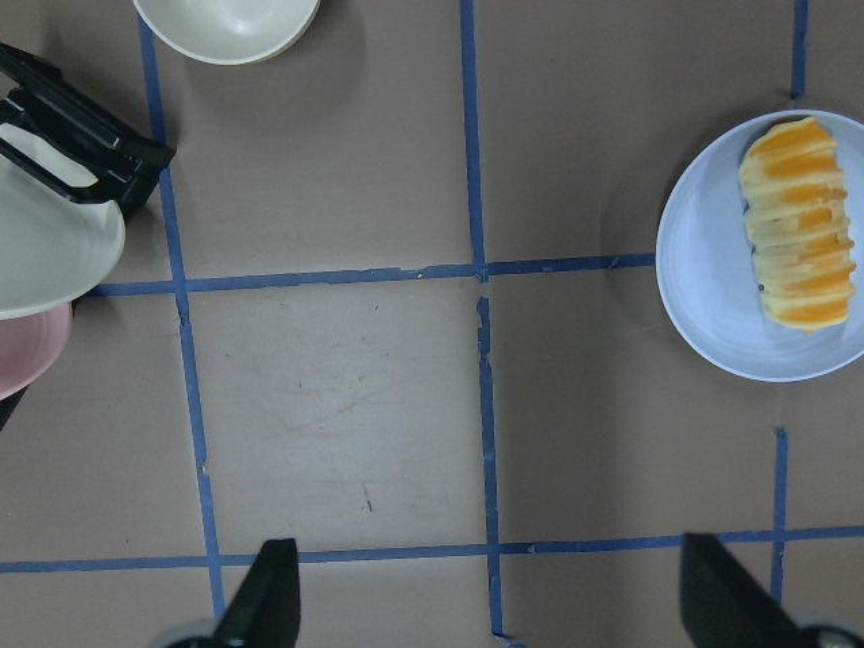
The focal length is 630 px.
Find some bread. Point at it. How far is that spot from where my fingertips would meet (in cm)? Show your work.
Where the fingertips would meet: pixel (484, 551), depth ≈ 16.0 cm
Bread: pixel (799, 224), depth ≈ 43.8 cm
Forward = object depth - fingertip depth = 43.8 - 16.0 = 27.8 cm
Right of the fingertips ≈ 24.3 cm
Down from the fingertips ≈ -12.9 cm
Straight-line distance = sqrt(forward^2 + right^2 + down^2) = sqrt(27.8^2 + 24.3^2 + (-12.9)^2) = 39.1 cm
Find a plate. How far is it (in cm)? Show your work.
Position in the image: (704, 285)
Edges: (759, 116), (759, 380)
Apparent span = 380 - 116 = 264 px
Real span ≈ 19.6 cm
Depth = focal length * real span / apparent span = 630 * 19.6 / 264 = 46.8 cm
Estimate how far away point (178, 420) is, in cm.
51.9
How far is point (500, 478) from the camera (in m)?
0.523
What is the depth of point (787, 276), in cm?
45.1
